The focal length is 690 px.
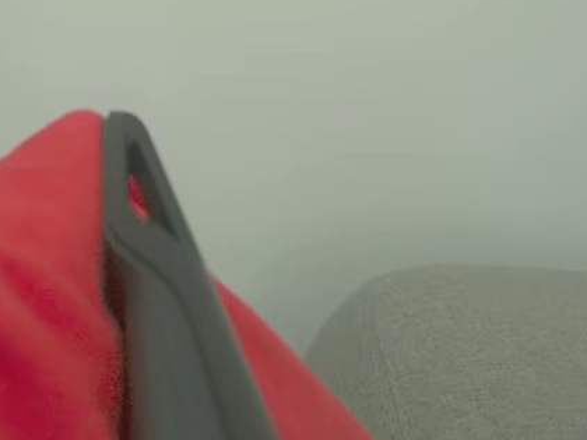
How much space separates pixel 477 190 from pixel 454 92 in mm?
103

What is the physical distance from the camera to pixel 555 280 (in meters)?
0.561

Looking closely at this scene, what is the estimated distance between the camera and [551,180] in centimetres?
73.3

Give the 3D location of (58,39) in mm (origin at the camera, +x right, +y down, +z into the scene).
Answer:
(-225, -180, 652)

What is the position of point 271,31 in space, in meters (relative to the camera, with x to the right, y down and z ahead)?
(-0.018, -0.174, 0.654)

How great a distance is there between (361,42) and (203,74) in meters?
0.143

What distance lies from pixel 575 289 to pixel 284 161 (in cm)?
27.7

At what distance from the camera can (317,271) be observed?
78.9 centimetres

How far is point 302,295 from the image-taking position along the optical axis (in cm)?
80.5

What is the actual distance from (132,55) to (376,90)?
22.9 centimetres

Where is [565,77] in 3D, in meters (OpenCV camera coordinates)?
(0.223, -0.124, 0.681)

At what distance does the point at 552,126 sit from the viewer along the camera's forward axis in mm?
705

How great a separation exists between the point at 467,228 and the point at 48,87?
1.431 feet

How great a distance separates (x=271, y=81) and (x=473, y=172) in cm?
20.4

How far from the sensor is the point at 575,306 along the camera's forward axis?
52.2cm

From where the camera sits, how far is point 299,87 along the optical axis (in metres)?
0.682

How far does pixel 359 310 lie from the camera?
53.6cm

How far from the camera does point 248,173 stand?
73.0cm
